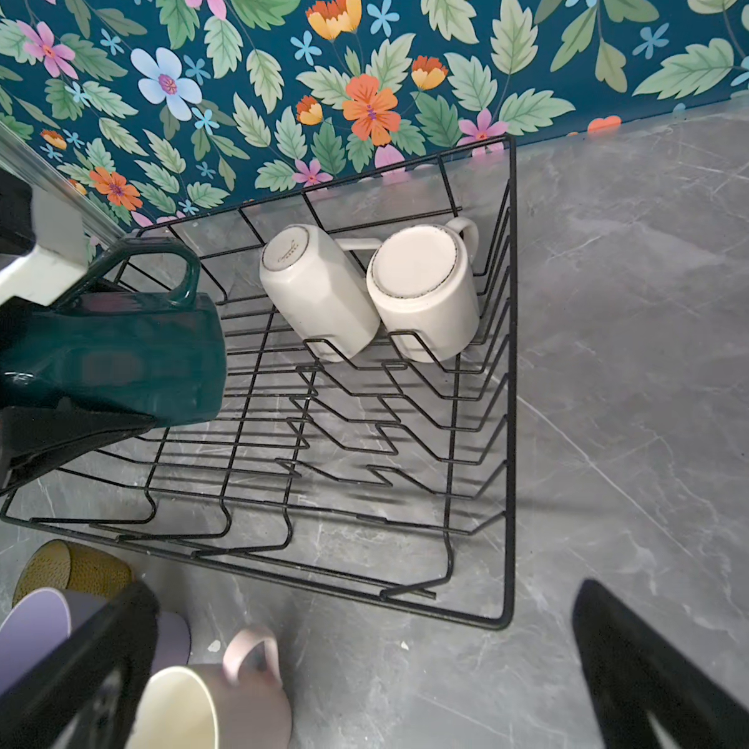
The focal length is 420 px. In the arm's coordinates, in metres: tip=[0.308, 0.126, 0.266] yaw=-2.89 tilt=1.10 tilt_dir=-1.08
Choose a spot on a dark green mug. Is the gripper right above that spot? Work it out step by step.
Dark green mug: pixel (121, 354)
Where the gripper would land: (508, 643)
Offset right in the image ≈ -0.135 m
Offset up in the image ≈ 0.108 m
Image right, in the arm's axes = (cos(yaw), sin(yaw)) = (cos(-2.89), sin(-2.89)) = (-0.969, -0.249)
Image up, in the arm's axes = (-sin(yaw), cos(yaw)) = (0.249, -0.969)
Move = offset right × image right + offset up × image up = -0.135 × (-0.969, -0.249) + 0.108 × (0.249, -0.969) = (0.158, -0.071) m
Goal = tip + move = (0.308, 0.126) + (0.158, -0.071) = (0.466, 0.055) m
Distance to move = √(0.158² + (-0.071)²) = 0.173 m
Lined up (within 0.02 m)? 0.173 ≥ 0.02, so no
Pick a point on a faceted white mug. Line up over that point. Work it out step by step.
Faceted white mug: pixel (318, 294)
Where the gripper would land: (508, 643)
Offset right in the image ≈ -0.093 m
Offset up in the image ≈ 0.226 m
Image right, in the arm's axes = (cos(yaw), sin(yaw)) = (cos(-2.89), sin(-2.89)) = (-0.969, -0.249)
Image up, in the arm's axes = (-sin(yaw), cos(yaw)) = (0.249, -0.969)
Move = offset right × image right + offset up × image up = -0.093 × (-0.969, -0.249) + 0.226 × (0.249, -0.969) = (0.146, -0.196) m
Goal = tip + move = (0.308, 0.126) + (0.146, -0.196) = (0.454, -0.070) m
Distance to move = √(0.146² + (-0.196)²) = 0.244 m
Already lined up (within 0.02 m)? 0.244 ≥ 0.02, so no
